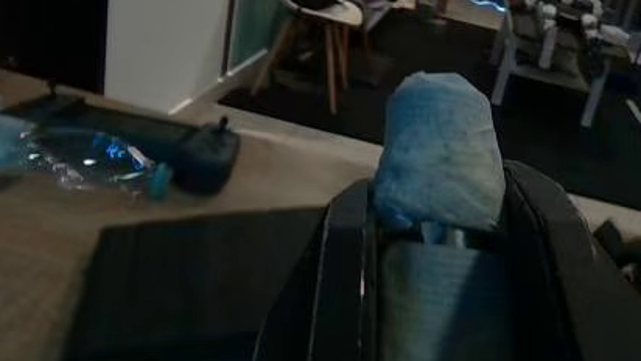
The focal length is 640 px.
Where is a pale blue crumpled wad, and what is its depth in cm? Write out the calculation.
Pixel: (433, 154)
Edges: (384, 148), (503, 169)
Size in pixels = sqrt((503 - 384)**2 + (169 - 148)**2) = 121 px
True size ~ 1.9 cm
Distance from the camera = focal length * true size / size in pixels = 640 * 1.9 / 121 = 10.0 cm
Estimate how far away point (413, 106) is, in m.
0.105
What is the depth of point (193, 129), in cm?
57.4
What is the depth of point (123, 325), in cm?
34.2
